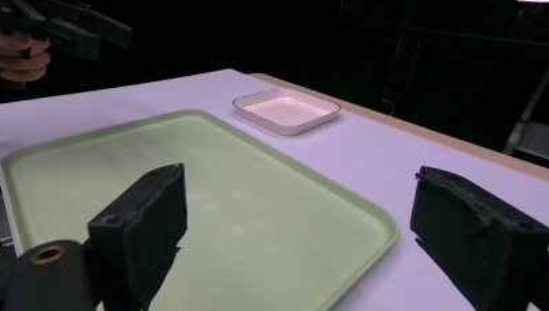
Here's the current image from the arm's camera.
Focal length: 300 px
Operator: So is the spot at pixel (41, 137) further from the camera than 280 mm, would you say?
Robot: Yes
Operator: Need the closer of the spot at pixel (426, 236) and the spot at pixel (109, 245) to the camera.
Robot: The spot at pixel (109, 245)
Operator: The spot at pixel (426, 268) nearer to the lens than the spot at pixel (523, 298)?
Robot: No
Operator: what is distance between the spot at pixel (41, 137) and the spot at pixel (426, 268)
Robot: ~502 mm
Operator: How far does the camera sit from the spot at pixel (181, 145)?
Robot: ~401 mm
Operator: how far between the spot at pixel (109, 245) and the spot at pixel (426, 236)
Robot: ~86 mm
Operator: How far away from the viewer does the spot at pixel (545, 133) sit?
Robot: ~1372 mm
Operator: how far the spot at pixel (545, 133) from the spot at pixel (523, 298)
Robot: ~1775 mm
